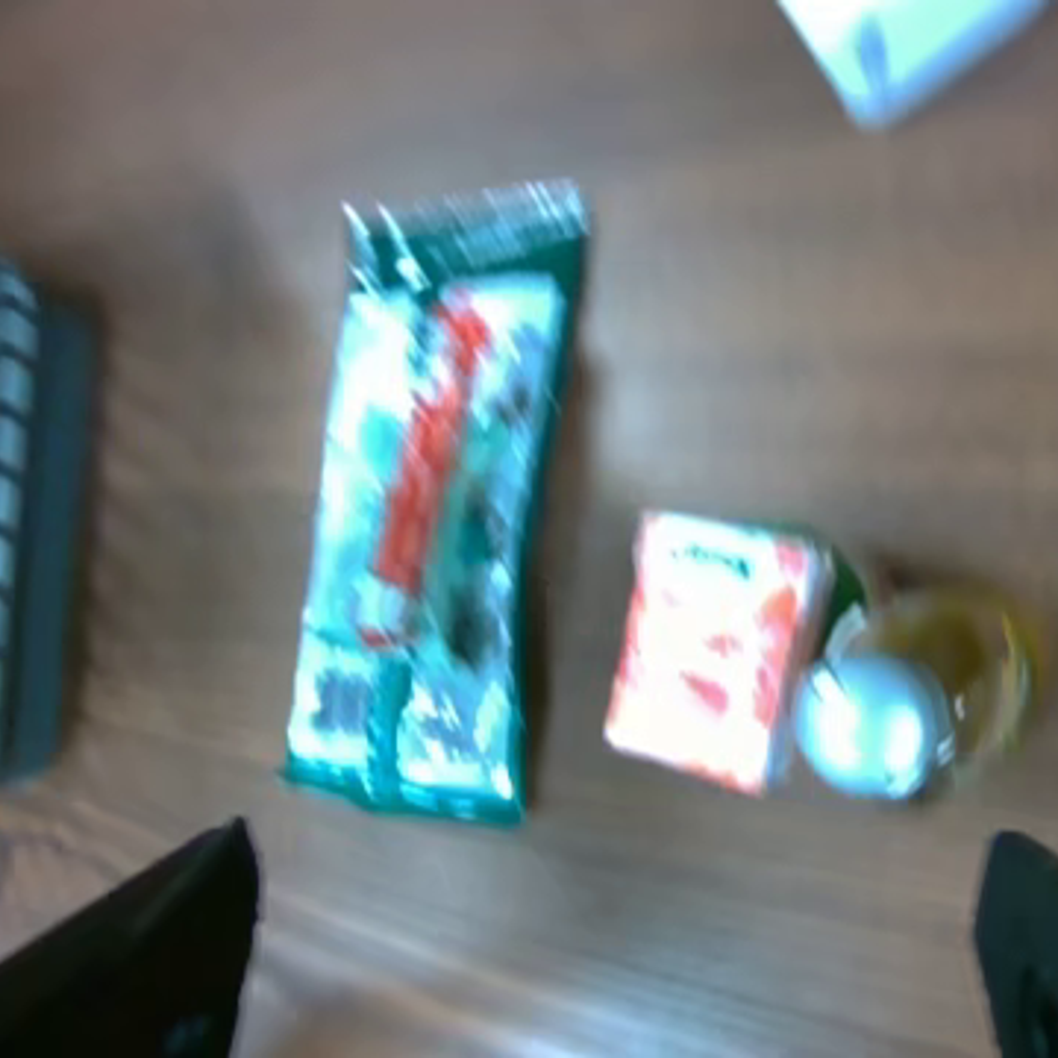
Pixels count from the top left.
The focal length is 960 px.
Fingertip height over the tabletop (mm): 288
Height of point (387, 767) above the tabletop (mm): 16
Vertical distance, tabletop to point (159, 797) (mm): 0
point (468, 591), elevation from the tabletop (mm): 20
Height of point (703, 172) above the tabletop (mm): 0
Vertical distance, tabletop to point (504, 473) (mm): 19
